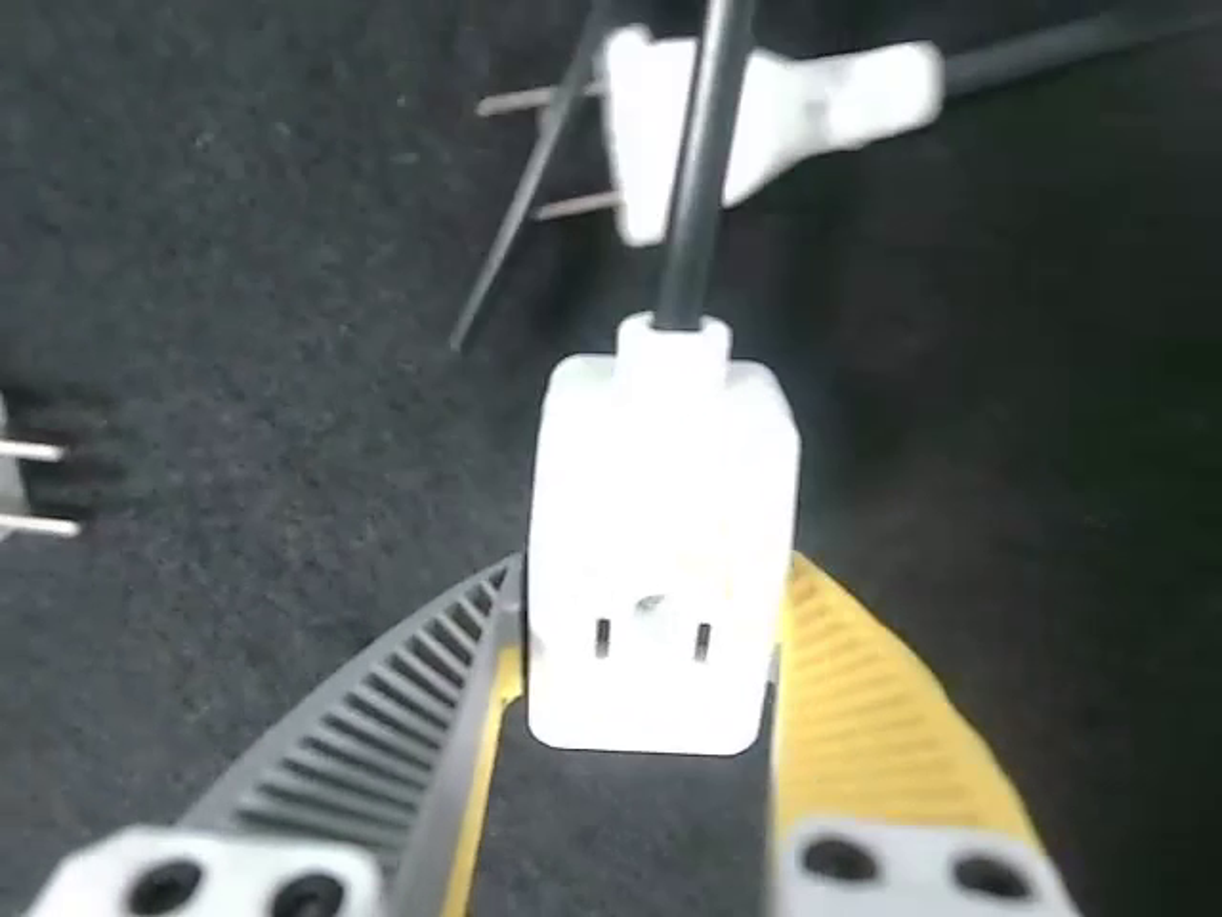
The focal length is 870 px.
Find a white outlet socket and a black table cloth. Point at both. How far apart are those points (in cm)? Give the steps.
White outlet socket: pixel (659, 478), depth ≈ 9.7 cm
Black table cloth: pixel (249, 230), depth ≈ 11.6 cm
Offset across the image ≈ 6.2 cm
Depth offset = 11.6 - 9.7 = 1.9 cm
Total distance = sqrt(offset across the image^2 + depth offset^2) = sqrt(6.2^2 + 1.9^2) = 6.5 cm
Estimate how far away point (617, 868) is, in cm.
16.5
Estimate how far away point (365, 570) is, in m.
0.138
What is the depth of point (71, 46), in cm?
10.6
